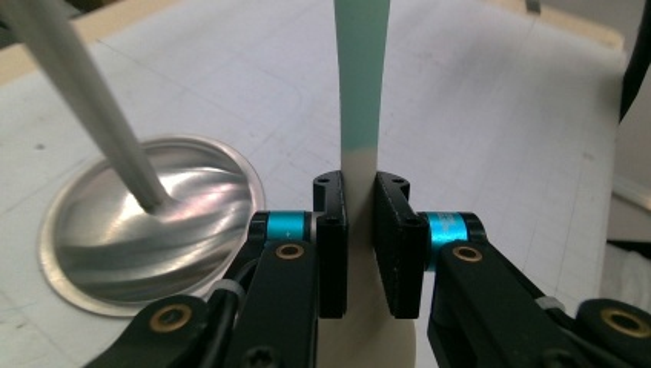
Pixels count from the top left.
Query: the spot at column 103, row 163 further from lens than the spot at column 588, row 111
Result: no
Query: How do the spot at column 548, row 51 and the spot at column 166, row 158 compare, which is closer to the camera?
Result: the spot at column 166, row 158
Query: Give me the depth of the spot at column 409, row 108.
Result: 0.33 meters
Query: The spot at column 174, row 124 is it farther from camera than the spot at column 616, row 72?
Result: no
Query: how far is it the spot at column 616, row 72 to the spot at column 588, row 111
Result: 0.11 meters
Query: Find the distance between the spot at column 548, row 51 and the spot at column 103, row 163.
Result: 0.51 meters
